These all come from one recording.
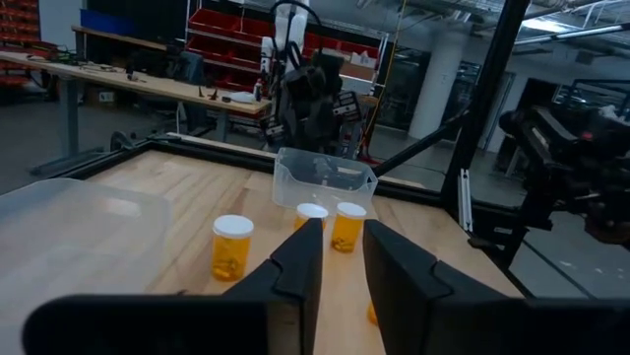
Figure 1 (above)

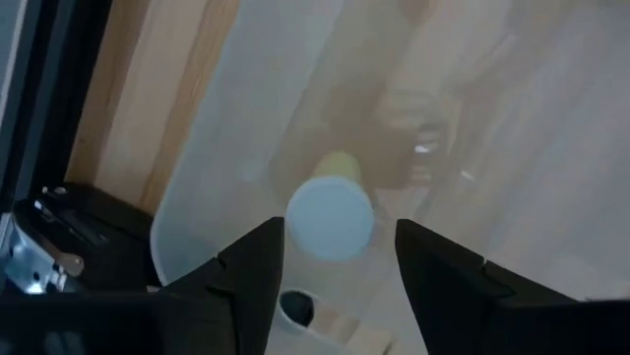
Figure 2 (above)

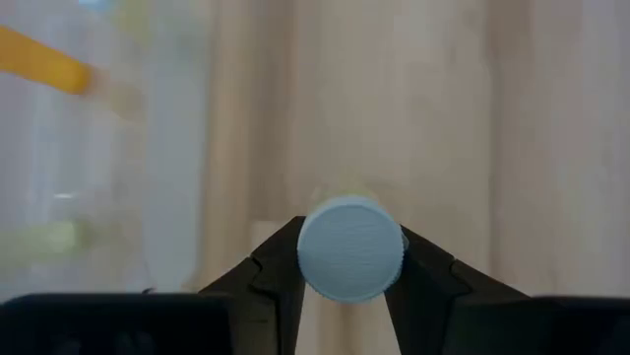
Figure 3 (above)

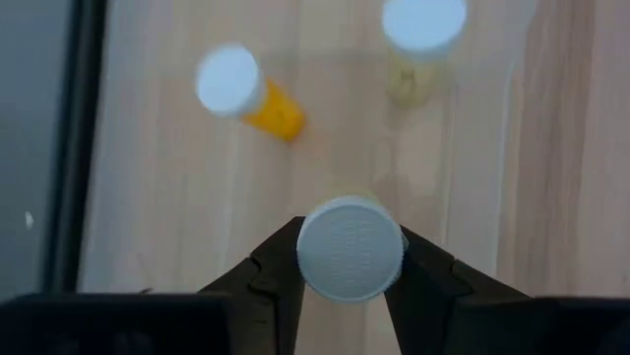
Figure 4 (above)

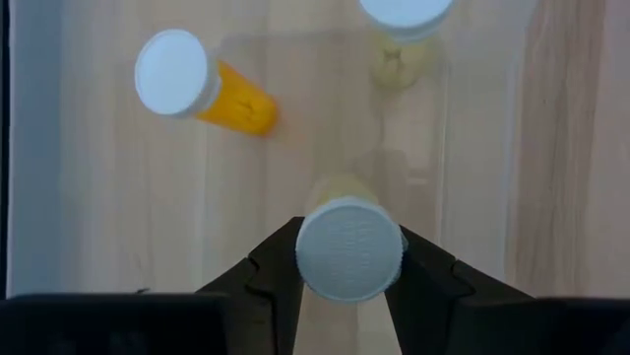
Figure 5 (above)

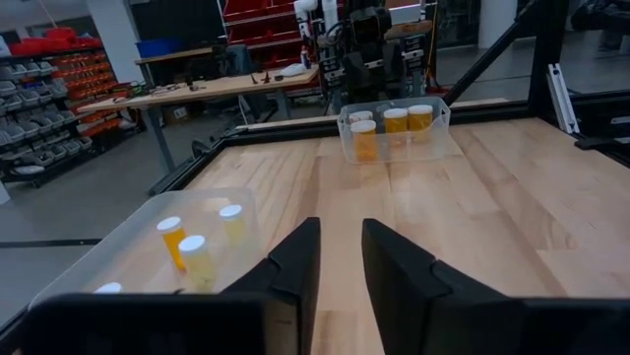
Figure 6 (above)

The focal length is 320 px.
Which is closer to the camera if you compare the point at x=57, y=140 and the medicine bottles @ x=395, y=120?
The medicine bottles @ x=395, y=120
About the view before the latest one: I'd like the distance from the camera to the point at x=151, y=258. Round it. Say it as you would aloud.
Nineteen centimetres
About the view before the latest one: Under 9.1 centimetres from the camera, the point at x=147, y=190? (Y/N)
N
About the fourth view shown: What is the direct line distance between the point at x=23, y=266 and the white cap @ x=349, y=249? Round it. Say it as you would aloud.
Twenty-six centimetres
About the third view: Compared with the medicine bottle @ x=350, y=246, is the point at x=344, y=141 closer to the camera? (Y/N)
N
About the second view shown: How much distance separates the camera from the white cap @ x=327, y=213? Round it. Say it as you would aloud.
Ten centimetres
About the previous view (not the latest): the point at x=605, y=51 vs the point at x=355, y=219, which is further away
The point at x=605, y=51
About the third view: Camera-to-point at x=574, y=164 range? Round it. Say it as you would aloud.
Nineteen centimetres
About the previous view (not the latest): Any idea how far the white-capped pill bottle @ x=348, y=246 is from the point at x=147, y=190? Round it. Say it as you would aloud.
Sixteen centimetres
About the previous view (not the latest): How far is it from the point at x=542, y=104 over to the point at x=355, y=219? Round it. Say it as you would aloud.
Thirteen centimetres
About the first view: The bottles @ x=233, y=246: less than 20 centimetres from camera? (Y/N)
N
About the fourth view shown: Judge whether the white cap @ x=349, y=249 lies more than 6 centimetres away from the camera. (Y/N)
Y
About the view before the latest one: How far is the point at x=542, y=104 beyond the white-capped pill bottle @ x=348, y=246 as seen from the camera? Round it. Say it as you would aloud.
Seven centimetres
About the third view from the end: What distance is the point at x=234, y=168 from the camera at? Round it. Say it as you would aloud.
Twenty centimetres
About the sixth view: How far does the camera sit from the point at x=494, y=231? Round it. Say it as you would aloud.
Thirty-eight centimetres
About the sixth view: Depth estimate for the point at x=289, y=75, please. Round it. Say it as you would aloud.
Two hundred eleven centimetres
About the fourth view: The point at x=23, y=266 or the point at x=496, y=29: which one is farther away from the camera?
The point at x=23, y=266
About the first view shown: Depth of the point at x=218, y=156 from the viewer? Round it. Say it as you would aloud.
Seventy-four centimetres
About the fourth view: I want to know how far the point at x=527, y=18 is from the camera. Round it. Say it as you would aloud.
Seventeen centimetres
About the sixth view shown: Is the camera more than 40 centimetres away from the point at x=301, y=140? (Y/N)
Y
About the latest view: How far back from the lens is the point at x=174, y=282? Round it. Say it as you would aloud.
Thirty-eight centimetres
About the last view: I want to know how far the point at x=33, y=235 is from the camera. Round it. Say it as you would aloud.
Two hundred twenty-six centimetres
